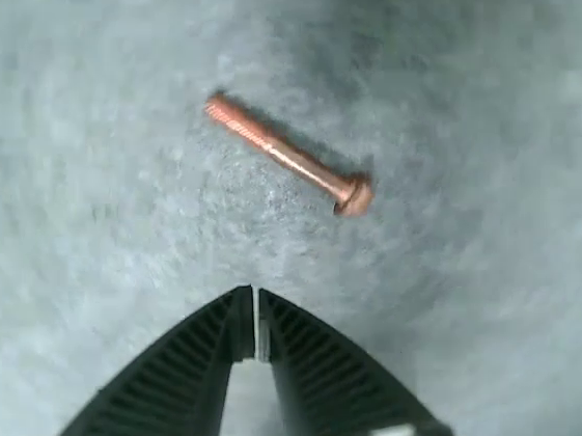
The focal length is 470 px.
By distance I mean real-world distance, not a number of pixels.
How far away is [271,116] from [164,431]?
132 millimetres

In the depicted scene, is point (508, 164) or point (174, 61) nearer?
point (174, 61)

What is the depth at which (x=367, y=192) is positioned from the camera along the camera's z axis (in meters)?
0.197

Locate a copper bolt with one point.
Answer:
(291, 158)

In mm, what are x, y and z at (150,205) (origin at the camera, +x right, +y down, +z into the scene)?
(-60, -6, 199)

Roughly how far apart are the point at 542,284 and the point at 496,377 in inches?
2.19

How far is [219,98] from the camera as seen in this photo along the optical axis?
0.600 feet

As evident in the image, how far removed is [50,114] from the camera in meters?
0.183

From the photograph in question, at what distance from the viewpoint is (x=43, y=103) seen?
0.181 metres

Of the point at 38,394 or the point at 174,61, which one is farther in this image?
the point at 38,394

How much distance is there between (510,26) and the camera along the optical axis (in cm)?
17.7

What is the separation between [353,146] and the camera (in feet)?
0.631

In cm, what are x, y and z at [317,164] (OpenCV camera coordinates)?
(1.1, -2.2, 19.4)

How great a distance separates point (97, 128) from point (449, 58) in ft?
0.459

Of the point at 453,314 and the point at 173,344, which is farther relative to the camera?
the point at 453,314

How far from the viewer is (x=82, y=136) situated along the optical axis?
7.35 inches

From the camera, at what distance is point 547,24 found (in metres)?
0.177

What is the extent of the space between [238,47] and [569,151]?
0.141 m
